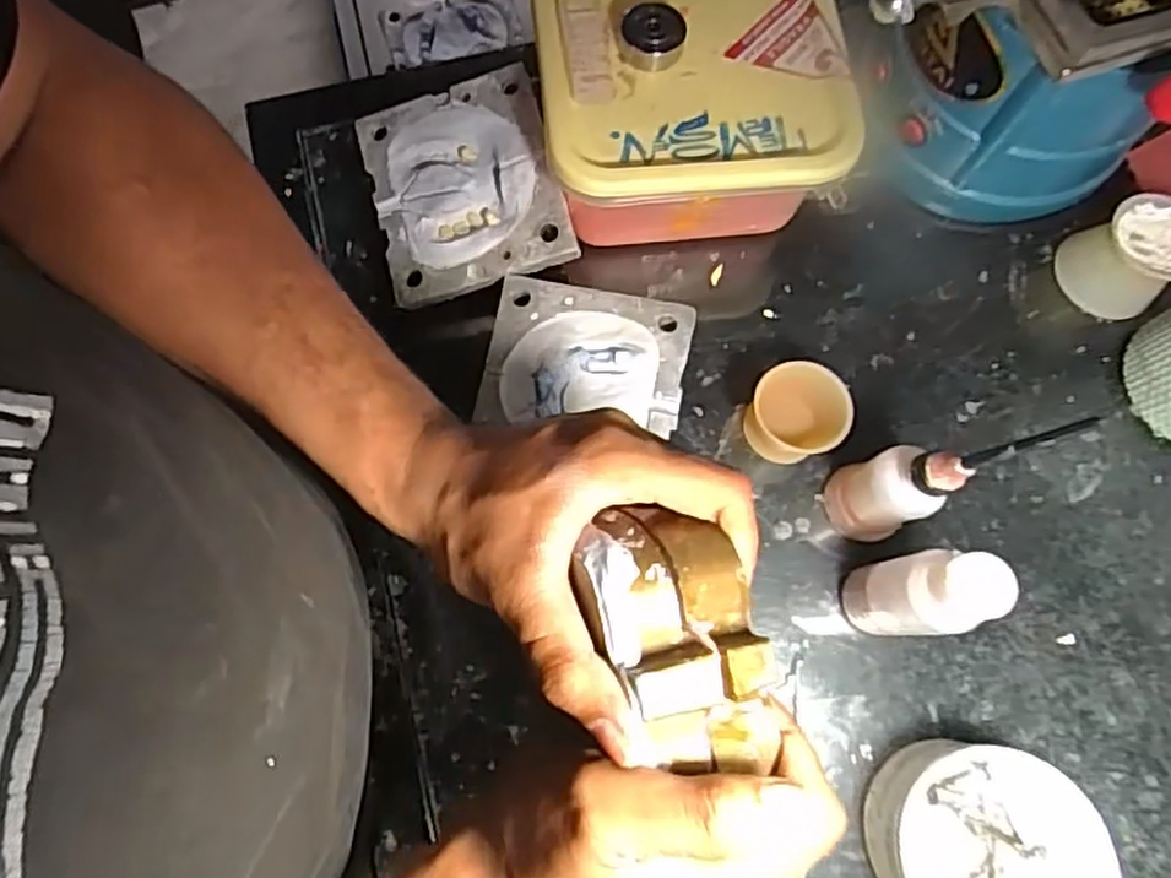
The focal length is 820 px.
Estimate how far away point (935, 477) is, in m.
0.379
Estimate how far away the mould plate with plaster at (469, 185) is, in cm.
49.8
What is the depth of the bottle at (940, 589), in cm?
40.5
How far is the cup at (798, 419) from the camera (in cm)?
47.8
